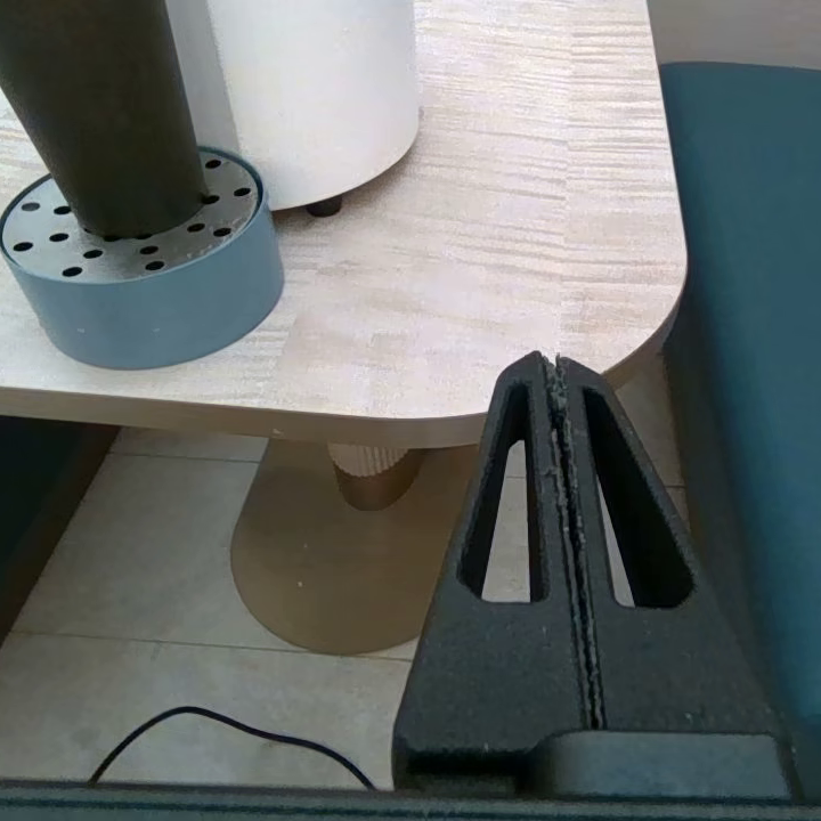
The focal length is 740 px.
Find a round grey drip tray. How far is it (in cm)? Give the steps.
Position in the image: (146, 300)
Edge pixels: (21, 286), (275, 241)
Size in pixels = √((275 − 21)² + (286 − 241)²) = 258 px
True size ≈ 11.1 cm
Depth = focal length × true size / size in pixels = 740 × 11.1 / 258 = 31.8 cm
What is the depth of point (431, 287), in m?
0.383
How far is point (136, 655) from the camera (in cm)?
99.0
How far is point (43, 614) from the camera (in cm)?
103.0
